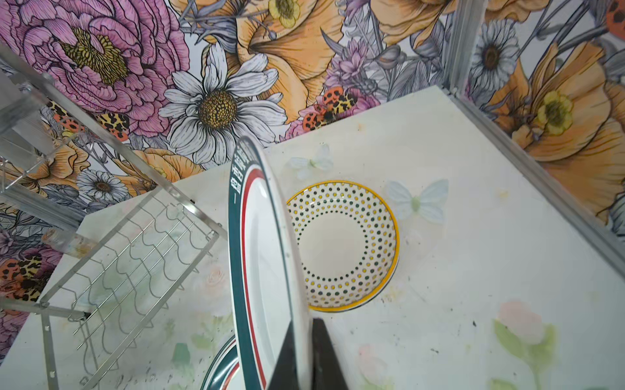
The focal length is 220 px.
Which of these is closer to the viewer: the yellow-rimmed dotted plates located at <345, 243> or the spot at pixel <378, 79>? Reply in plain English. The yellow-rimmed dotted plates located at <345, 243>, by the look of it.
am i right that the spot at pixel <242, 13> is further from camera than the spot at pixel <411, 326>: Yes.
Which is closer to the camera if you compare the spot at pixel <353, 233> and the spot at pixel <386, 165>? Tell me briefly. Going with the spot at pixel <353, 233>.
